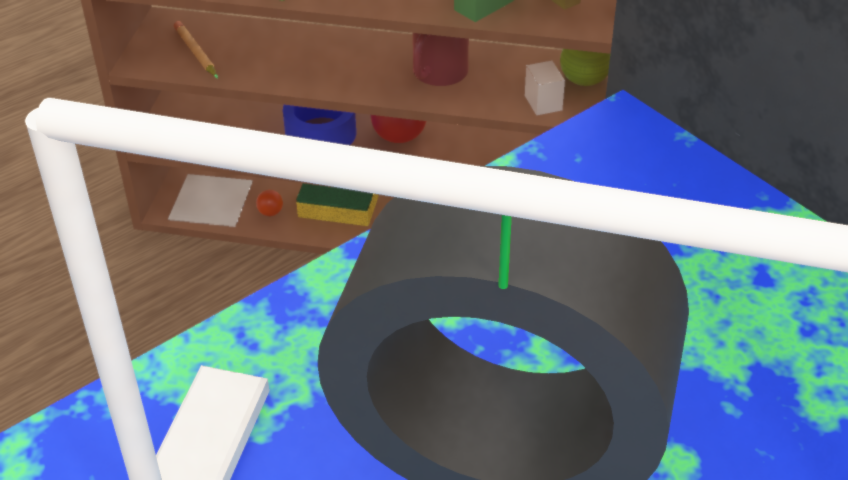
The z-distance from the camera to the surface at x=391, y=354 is 41 centimeters.
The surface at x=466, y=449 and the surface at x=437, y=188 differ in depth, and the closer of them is the surface at x=437, y=188.
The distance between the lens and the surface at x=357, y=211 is 192 centimeters.
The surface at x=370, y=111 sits 171 centimeters from the camera.
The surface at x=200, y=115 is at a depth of 192 centimeters.
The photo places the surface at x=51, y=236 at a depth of 195 centimeters.
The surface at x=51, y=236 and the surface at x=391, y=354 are 165 centimeters apart.
